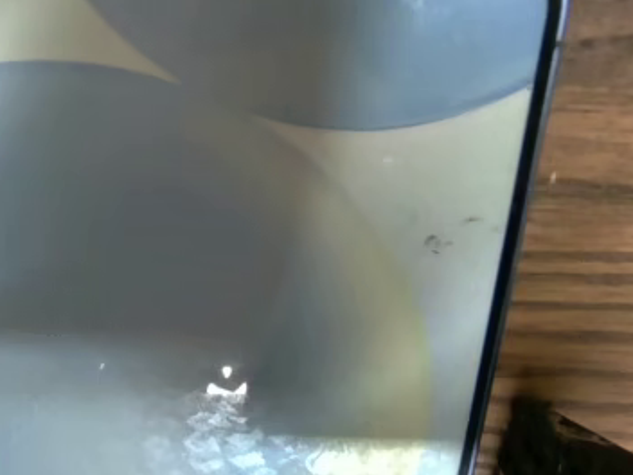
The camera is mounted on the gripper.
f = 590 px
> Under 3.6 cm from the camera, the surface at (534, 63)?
no
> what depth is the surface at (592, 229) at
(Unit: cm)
9 cm
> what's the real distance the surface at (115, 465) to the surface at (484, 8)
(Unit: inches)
3 in
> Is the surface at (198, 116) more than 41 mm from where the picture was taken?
yes
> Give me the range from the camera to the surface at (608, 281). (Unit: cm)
9 cm
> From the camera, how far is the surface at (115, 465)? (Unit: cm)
9 cm
